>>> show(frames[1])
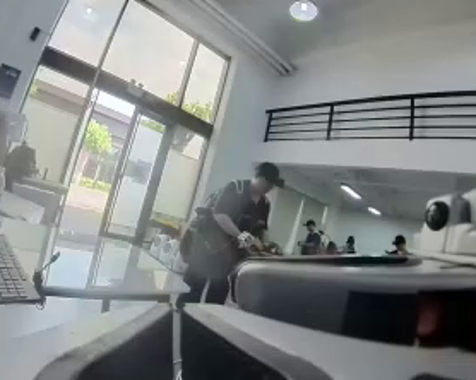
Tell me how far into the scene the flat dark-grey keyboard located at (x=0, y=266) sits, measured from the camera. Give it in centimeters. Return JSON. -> {"value_cm": 46}
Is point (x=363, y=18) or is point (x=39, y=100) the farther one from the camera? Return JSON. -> {"value": "point (x=363, y=18)"}
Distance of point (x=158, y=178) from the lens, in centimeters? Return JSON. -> {"value_cm": 460}
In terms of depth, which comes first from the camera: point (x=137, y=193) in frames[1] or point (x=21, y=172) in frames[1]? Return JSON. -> {"value": "point (x=21, y=172) in frames[1]"}
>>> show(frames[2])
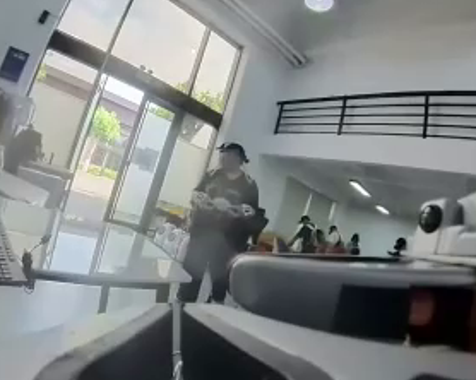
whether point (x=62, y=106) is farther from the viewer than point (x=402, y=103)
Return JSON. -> {"value": false}
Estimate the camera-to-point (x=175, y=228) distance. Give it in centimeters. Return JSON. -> {"value_cm": 415}
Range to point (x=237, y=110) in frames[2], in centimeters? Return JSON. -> {"value_cm": 521}
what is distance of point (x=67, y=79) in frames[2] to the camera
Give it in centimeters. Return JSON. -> {"value_cm": 322}
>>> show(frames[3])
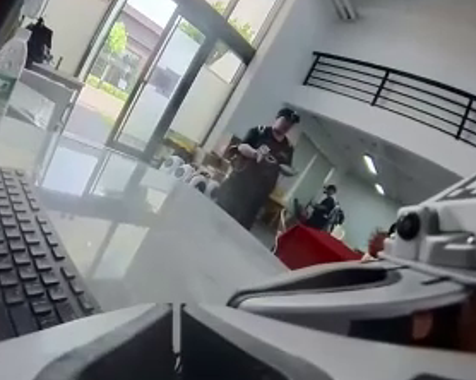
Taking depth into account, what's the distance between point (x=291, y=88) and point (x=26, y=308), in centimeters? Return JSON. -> {"value_cm": 565}
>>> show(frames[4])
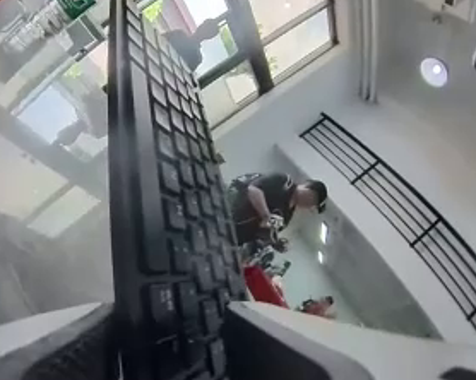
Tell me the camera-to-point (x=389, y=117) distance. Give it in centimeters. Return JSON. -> {"value_cm": 530}
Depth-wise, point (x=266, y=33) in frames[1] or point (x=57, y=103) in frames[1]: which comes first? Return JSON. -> {"value": "point (x=57, y=103) in frames[1]"}
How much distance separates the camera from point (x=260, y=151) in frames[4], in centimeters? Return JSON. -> {"value_cm": 539}
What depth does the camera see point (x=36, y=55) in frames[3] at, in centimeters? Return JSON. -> {"value_cm": 191}
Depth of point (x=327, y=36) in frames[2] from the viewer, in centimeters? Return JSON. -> {"value_cm": 548}
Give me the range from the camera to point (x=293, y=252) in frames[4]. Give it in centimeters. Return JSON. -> {"value_cm": 709}
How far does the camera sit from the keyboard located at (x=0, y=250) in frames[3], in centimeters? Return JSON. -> {"value_cm": 18}
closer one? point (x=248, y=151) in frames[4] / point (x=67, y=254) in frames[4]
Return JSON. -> {"value": "point (x=67, y=254) in frames[4]"}
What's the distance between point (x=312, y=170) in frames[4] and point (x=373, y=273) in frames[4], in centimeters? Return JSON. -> {"value_cm": 224}
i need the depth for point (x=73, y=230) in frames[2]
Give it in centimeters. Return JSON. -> {"value_cm": 88}
